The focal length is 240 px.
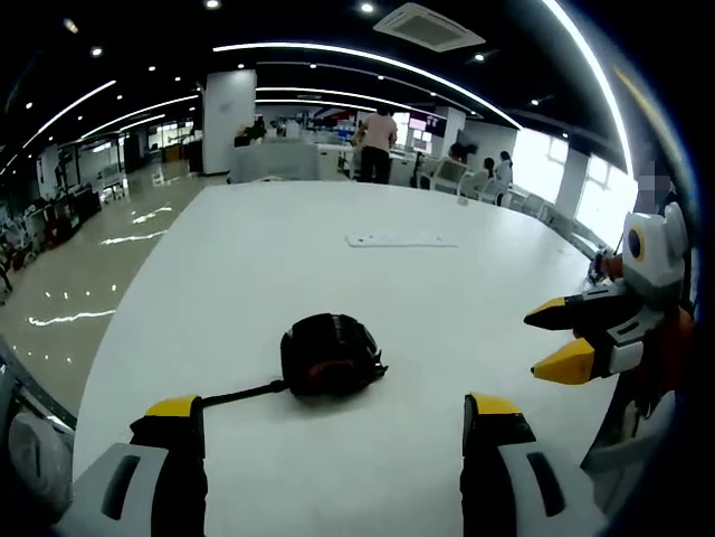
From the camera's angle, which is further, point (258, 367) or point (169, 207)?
point (169, 207)

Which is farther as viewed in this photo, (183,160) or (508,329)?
(183,160)

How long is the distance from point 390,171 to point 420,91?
4243 millimetres

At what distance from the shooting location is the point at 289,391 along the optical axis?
0.22 m

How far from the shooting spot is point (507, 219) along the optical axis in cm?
103.8

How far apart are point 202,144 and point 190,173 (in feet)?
2.44

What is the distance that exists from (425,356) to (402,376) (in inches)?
1.86

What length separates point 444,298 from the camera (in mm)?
385

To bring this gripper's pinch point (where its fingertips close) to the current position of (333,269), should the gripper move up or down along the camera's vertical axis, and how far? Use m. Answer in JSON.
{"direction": "up", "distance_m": 0.084}

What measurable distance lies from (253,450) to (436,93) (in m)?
6.99

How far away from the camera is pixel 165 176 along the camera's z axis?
3.73m

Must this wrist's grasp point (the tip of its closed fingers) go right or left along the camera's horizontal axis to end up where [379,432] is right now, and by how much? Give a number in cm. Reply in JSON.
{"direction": "right", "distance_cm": 3.1}

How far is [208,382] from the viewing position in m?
0.21

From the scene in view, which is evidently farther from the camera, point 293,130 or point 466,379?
point 293,130

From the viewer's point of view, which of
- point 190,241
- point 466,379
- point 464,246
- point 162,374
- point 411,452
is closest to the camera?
point 411,452

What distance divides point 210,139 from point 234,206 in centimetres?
517.8

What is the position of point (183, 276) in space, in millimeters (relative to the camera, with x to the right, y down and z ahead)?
(-276, -12, 343)

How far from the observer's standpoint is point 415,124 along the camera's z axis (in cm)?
309.0

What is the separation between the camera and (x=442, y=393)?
0.780ft

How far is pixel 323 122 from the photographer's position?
5007 millimetres

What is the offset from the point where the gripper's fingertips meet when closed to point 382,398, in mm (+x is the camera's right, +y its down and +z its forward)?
(38, 64, 114)

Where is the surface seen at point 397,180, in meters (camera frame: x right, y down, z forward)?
(0.808, -1.554, 3.279)

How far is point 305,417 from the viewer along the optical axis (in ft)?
0.67

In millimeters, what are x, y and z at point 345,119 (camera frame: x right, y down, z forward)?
(57, -4325, 5156)

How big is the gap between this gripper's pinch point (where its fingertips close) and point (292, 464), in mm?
122

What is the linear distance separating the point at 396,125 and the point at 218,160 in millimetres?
3973

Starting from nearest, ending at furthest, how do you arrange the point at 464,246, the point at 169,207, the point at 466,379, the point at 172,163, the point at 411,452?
the point at 411,452 → the point at 466,379 → the point at 464,246 → the point at 169,207 → the point at 172,163
